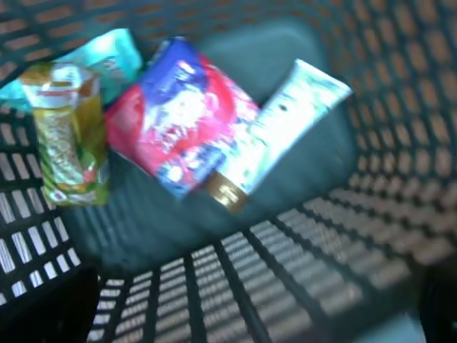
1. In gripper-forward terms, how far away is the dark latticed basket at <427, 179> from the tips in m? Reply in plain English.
The along-axis distance from the fingertips to the dark latticed basket at <427, 179> works out to 0.193 meters.
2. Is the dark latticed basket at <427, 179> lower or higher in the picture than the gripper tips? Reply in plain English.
The dark latticed basket at <427, 179> is higher in the picture.
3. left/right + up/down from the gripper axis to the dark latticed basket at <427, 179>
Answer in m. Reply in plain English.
To center the dark latticed basket at <427, 179> on the tool axis, the gripper moves 0.167 meters to the right and 0.064 meters down.
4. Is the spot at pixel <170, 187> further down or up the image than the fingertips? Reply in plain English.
The spot at pixel <170, 187> is further up in the image.
